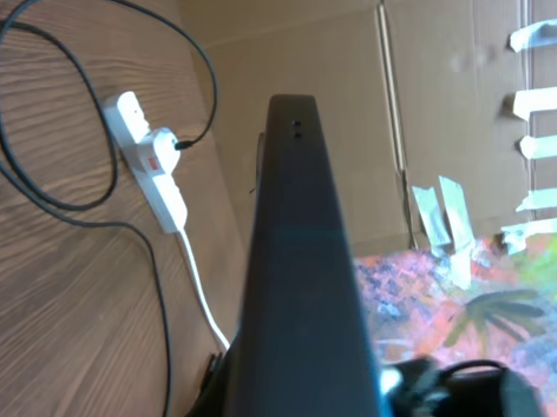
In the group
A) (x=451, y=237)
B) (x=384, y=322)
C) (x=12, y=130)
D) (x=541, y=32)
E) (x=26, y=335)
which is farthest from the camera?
(x=384, y=322)

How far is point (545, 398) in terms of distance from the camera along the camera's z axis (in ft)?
3.810

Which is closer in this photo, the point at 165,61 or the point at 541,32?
the point at 165,61

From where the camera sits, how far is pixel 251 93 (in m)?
0.908

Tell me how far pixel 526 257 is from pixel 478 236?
0.151m

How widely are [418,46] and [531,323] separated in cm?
83.9

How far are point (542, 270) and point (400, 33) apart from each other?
733 mm

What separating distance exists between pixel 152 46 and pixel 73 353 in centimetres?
53.1

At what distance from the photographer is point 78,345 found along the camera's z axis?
35.1cm

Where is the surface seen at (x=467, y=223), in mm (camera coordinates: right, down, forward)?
(493, 38, 984)

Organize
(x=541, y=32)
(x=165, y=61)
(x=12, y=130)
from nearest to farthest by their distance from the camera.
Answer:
(x=12, y=130)
(x=165, y=61)
(x=541, y=32)

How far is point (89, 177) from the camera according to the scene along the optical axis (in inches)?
16.39

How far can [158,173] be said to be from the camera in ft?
1.631

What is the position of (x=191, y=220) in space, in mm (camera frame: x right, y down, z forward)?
(-155, 22, 689)

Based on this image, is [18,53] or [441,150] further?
[441,150]

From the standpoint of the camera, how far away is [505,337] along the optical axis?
3.602ft

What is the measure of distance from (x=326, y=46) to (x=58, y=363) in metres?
0.791

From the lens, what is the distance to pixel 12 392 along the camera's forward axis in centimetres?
27.7

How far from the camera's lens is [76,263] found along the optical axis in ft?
1.218

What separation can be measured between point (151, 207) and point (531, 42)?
0.875 m

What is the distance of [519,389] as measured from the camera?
258 mm

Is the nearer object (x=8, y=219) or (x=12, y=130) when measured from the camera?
(x=8, y=219)

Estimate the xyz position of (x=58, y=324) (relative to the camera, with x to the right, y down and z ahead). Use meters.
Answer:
(-0.190, 0.101, 0.332)
